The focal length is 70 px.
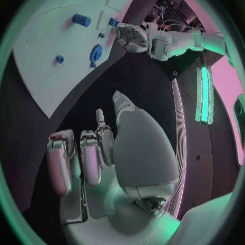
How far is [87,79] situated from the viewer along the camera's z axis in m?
0.30

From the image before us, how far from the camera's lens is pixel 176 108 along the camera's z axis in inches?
62.49

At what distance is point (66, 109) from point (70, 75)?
0.472ft

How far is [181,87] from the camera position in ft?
5.55

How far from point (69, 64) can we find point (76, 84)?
3.82 inches

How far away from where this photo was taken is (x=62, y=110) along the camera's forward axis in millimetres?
225

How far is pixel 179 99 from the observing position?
161.3 centimetres

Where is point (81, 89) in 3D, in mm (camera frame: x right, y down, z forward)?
(-200, -134, 304)

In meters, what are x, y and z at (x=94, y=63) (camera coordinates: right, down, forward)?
(-0.115, -0.196, 0.241)

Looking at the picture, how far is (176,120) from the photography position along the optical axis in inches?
57.13

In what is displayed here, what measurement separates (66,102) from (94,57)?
7.25 inches

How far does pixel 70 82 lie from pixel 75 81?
3.0cm

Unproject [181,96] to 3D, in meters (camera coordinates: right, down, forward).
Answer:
(1.689, -0.610, 1.597)

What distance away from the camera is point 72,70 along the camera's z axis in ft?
0.53

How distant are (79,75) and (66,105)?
0.12m

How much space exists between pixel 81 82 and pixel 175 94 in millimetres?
2468

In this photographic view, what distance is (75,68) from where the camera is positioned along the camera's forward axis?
0.561 ft

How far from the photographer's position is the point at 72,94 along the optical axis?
24.8cm
